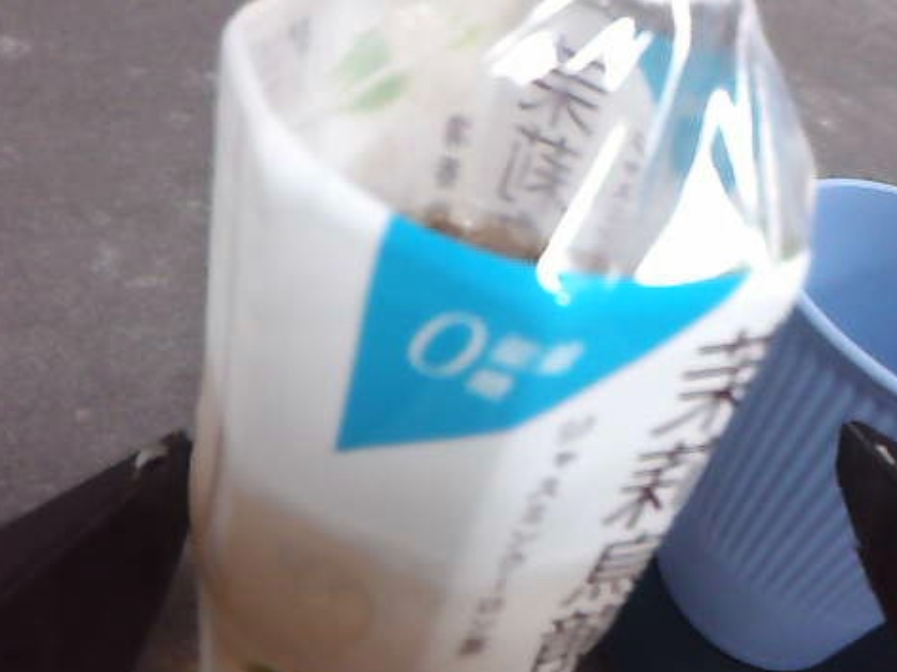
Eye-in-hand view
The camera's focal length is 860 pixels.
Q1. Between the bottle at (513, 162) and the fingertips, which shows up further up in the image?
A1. The bottle at (513, 162).

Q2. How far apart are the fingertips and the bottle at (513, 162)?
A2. Approximately 53 millimeters.

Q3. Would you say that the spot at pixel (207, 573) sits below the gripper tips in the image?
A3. Yes.

